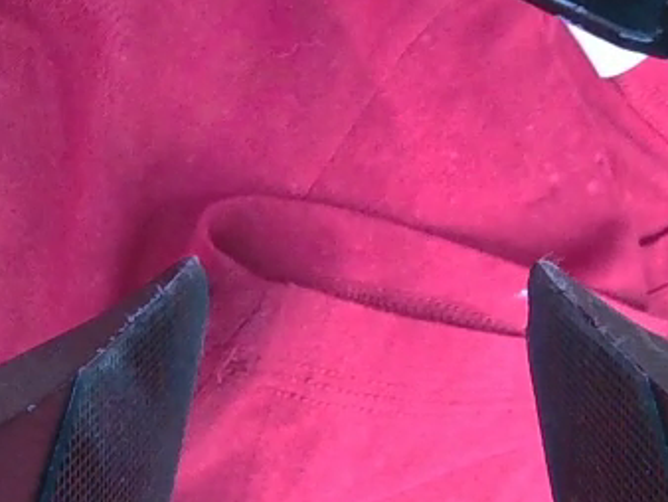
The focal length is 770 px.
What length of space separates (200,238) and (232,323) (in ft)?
0.065

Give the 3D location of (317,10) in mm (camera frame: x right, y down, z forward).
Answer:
(-4, -57, 180)

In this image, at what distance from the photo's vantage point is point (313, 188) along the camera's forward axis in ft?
0.632

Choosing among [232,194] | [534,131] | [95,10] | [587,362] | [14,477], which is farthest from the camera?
[534,131]

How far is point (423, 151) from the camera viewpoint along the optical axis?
0.206m

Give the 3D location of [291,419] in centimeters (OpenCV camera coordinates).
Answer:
(-1.0, 4.0, 18.7)

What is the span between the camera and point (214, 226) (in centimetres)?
17.4

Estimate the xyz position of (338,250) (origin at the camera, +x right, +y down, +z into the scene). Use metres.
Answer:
(0.001, 0.000, 0.194)

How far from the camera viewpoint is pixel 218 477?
18.1 centimetres

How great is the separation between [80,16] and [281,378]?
90mm

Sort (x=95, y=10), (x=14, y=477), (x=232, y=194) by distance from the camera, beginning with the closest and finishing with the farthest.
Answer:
(x=14, y=477), (x=95, y=10), (x=232, y=194)

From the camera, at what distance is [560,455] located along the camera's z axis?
124 millimetres

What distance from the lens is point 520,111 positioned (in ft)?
0.711

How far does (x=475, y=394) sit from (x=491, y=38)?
0.098 metres

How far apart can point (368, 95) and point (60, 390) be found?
123mm

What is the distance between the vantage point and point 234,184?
7.13 inches

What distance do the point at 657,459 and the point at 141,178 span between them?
122 mm

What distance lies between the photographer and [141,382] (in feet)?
0.369

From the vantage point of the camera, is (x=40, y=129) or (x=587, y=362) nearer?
(x=587, y=362)

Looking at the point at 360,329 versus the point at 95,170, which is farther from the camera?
the point at 360,329

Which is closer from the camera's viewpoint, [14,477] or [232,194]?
[14,477]

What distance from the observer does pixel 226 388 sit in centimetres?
17.3
